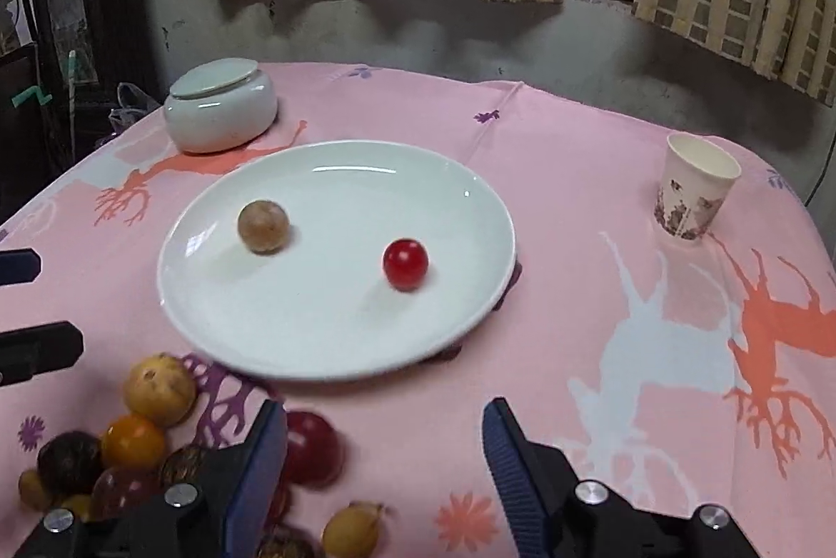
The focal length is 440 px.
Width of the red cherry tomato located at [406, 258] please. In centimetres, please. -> Approximately 3.0 cm.
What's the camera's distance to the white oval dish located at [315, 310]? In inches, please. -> The camera is 11.4 in from the white oval dish located at [315, 310].
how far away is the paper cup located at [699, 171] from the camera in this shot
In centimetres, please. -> Close to 26.6 cm.
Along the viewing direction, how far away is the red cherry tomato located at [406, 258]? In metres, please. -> I'd estimate 0.284 m.
